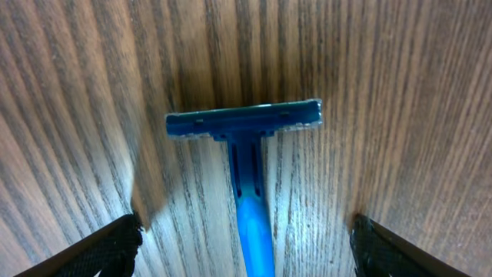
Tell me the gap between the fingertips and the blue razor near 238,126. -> Approximately 4.8 cm.
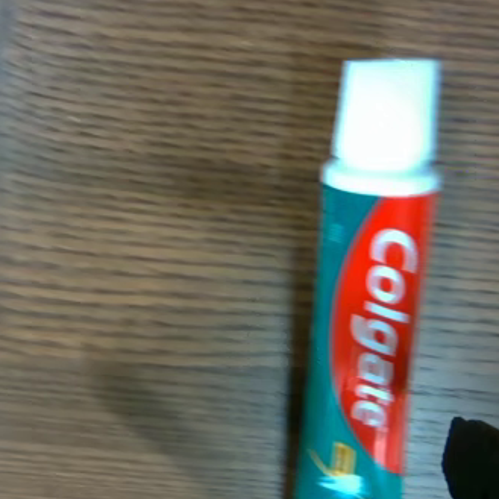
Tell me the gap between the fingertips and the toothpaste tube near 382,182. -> Approximately 5.7 cm.
